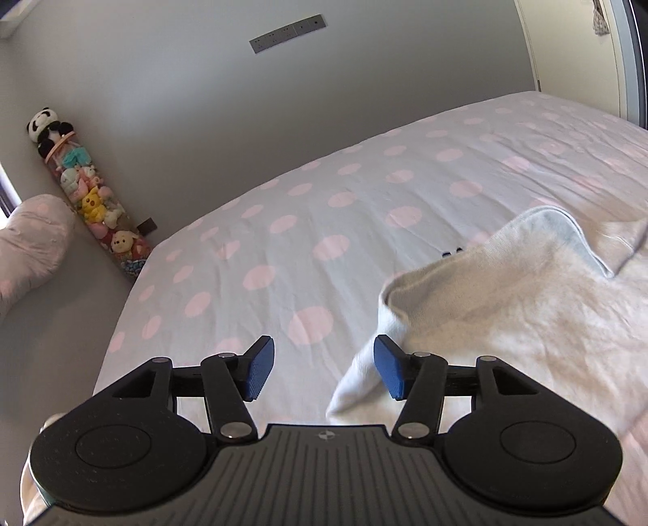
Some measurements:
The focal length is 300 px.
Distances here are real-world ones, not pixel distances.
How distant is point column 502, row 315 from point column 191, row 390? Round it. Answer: 0.29 m
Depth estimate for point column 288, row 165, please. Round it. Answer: 1.69 m
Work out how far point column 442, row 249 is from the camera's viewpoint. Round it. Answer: 0.44 m
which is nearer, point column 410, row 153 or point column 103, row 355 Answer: point column 410, row 153
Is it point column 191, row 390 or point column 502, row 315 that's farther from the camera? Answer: point column 502, row 315
